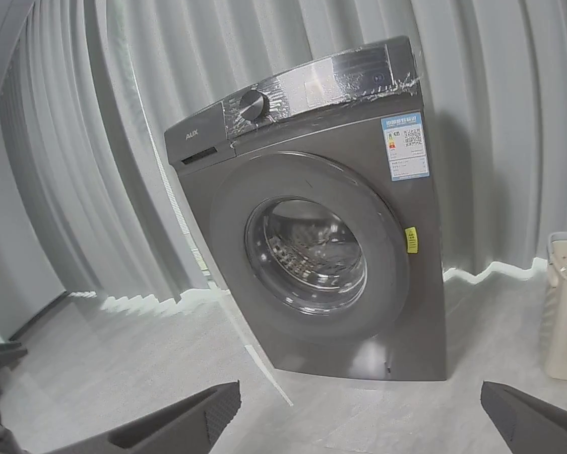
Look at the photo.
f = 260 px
How far back from the lens is pixel <390, 406>? From the lens, pixel <390, 406> is about 58cm away.
I'm trying to tell which is farther from the camera, pixel <299, 86> or pixel <544, 118>. Of the two, pixel <299, 86> and pixel <544, 118>, the farther is pixel <544, 118>.
What is the depth value of pixel <272, 427>? In camera coordinates, pixel <272, 427> has a depth of 67cm.
Roughly how far is pixel <434, 109> from pixel <268, 296> in the actual scene? The 3D distance between pixel <434, 109> and pixel <268, 296> comes to 83cm.
Need depth of pixel <268, 296> from the camera. Pixel <268, 296> is at a depth of 70cm.
What depth would a depth sensor at the camera report for pixel <268, 323>? The distance between the lens and pixel <268, 323> is 74cm.
Estimate, in the real 3D scene, the distance from pixel <390, 406> to pixel <272, 427>. The distance separating pixel <390, 406> and pixel <272, 427> is roughly 36cm.
I'd like the distance from the camera to pixel <434, 109>. Looking through the camera, pixel <434, 109> is about 78cm away.
